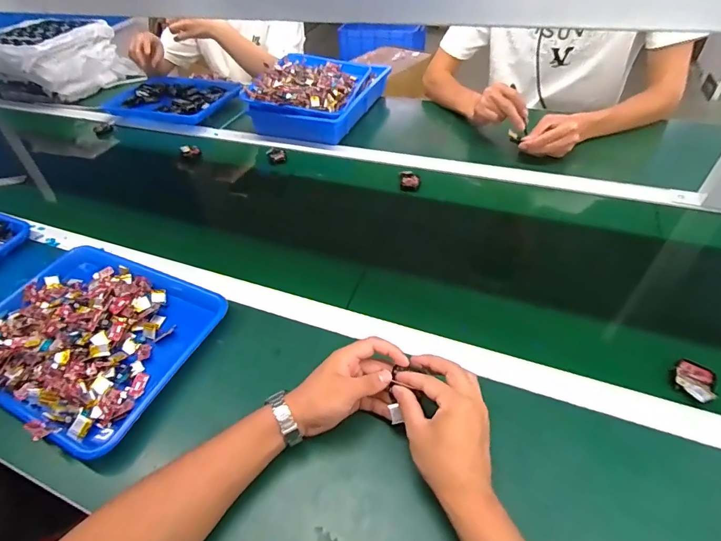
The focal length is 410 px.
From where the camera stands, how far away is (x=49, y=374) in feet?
1.55

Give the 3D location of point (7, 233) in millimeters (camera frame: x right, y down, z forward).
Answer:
(-635, -66, 687)

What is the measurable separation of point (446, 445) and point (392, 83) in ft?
7.62

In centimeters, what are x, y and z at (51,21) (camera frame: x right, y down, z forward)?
(-92.0, -74.0, 114.6)

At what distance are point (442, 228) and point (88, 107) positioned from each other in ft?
3.60

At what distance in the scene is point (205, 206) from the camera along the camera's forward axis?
7.122 feet

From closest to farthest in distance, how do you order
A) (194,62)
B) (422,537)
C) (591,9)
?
1. (591,9)
2. (422,537)
3. (194,62)

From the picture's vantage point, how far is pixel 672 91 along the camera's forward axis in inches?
34.27

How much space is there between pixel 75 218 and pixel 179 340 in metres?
1.28

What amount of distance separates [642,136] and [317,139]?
0.70 meters

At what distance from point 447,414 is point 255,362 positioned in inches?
11.28

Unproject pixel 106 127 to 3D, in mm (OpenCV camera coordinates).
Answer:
(-648, -363, 993)

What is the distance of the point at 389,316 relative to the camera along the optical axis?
90.2cm

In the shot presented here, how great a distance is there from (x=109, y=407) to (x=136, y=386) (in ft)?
0.12

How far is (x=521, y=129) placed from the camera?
2.692ft

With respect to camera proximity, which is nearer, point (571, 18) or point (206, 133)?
point (571, 18)

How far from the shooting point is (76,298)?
1.878ft

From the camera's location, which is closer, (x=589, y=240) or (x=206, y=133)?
(x=206, y=133)

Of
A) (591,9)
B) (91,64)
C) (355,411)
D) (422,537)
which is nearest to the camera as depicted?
(591,9)

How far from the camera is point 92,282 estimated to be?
1.978 feet

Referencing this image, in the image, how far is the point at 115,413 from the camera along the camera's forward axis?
458 mm

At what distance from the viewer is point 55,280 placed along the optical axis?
0.61 m

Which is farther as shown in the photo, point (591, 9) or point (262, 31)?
point (262, 31)
